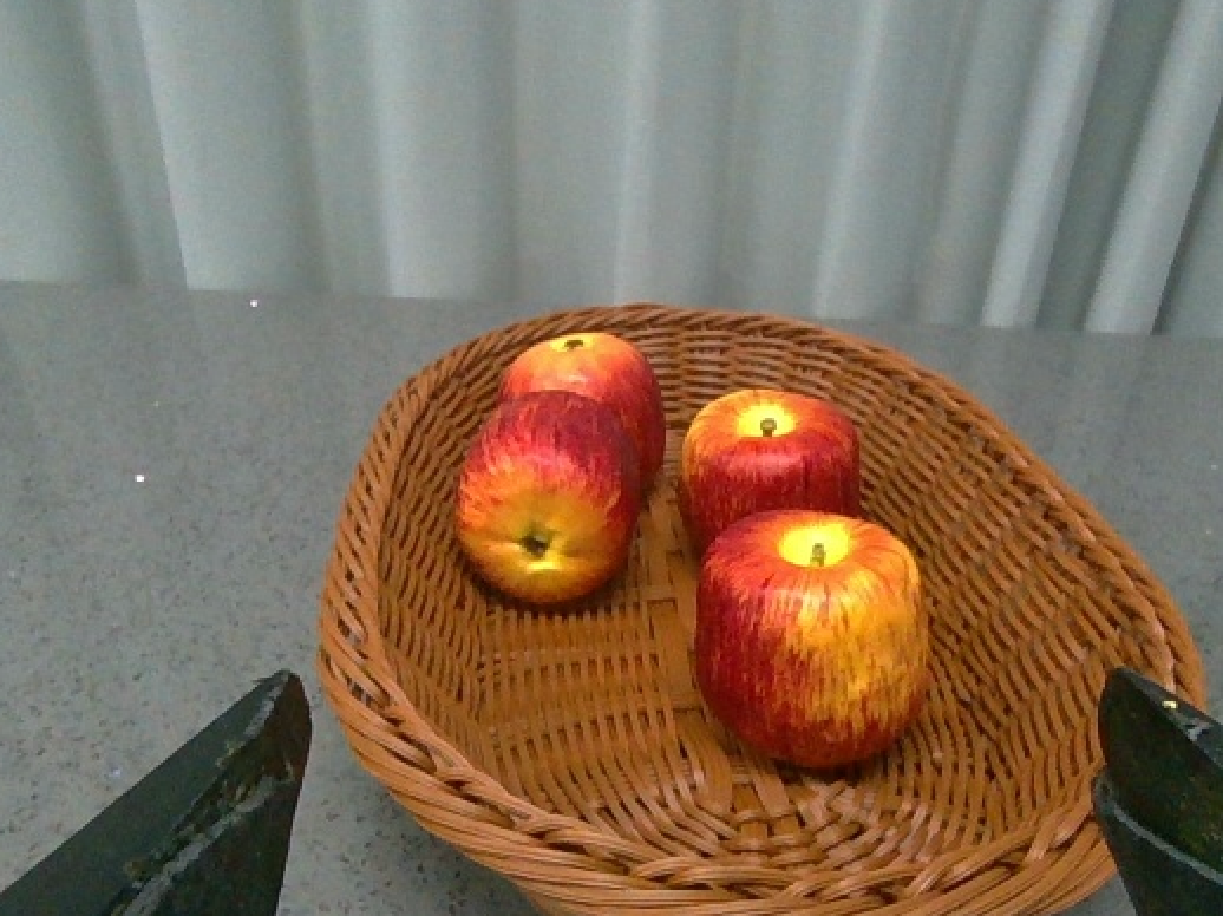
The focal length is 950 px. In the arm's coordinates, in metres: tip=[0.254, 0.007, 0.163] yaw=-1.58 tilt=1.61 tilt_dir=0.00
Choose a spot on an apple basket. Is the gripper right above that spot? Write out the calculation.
Apple basket: pixel (395, 688)
Spot straight below the gripper: below the image
Error right in the image ≈ -0.055 m
Error up in the image ≈ 0.093 m
Image right, in the arm's axes = (cos(yaw), sin(yaw)) = (cos(-1.58), sin(-1.58)) = (-0.009, -1.000)
Image up, in the arm's axes = (-sin(yaw), cos(yaw)) = (1.000, -0.009)
Move = error right × image right + error up × image up = -0.055 × (-0.009, -1.000) + 0.093 × (1.000, -0.009) = (0.093, 0.054) m
Goal = tip + move = (0.254, 0.007) + (0.093, 0.054) = (0.347, 0.061) m
Length of the move = √(0.093² + 0.054²) = 0.108 m
Lined up (within 0.02 m)? 0.108 ≥ 0.02, so no
